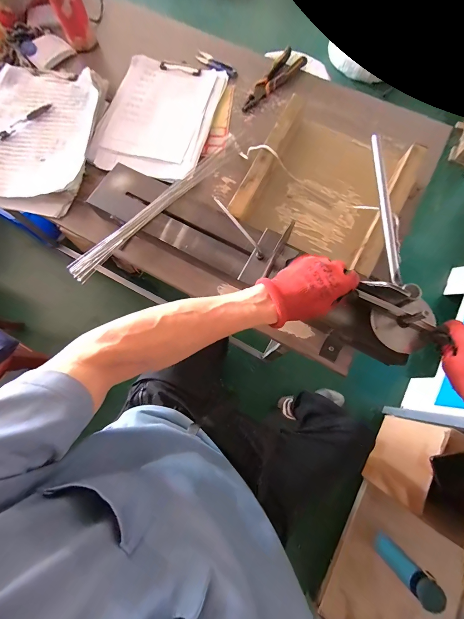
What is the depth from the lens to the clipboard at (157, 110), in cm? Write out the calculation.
Edge pixels: (148, 56), (106, 171)
True size across the line of sight ≈ 25.9 cm
Size in pixels = √((148 - 106)² + (171 - 56)²) = 122 px
Focal length ≈ 270 px
Depth = focal length × true size / size in pixels = 270 × 25.9 / 122 = 57.3 cm
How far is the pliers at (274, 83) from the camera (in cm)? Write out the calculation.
Edge pixels: (290, 54), (242, 110)
True size across the line of sight ≈ 16.8 cm
Size in pixels = √((290 - 242)² + (110 - 54)²) = 74 px
Depth = focal length × true size / size in pixels = 270 × 16.8 / 74 = 61.3 cm
